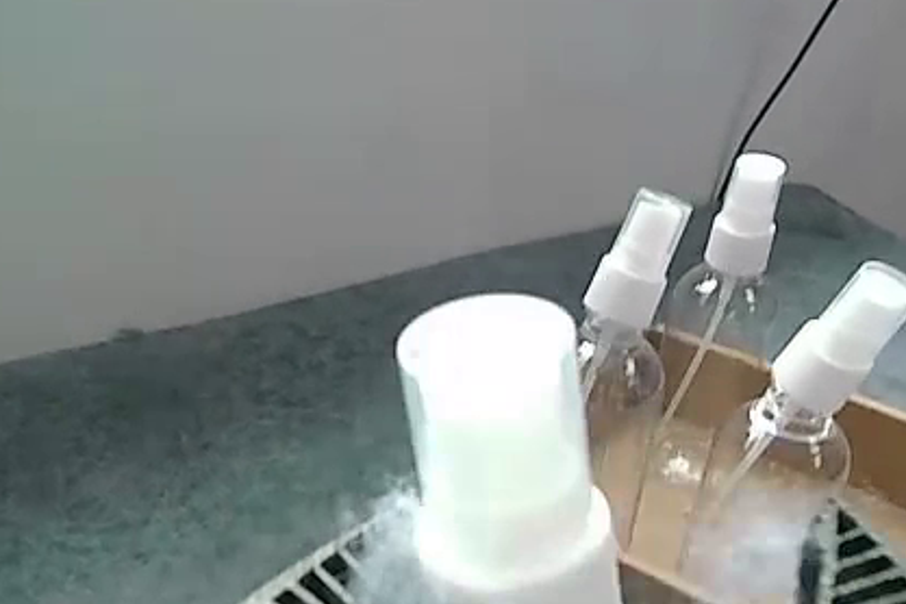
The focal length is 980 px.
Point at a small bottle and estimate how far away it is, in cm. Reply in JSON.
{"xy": [781, 455], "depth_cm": 29.4}
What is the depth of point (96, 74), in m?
0.418
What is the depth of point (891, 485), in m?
0.413
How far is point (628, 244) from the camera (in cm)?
30.7
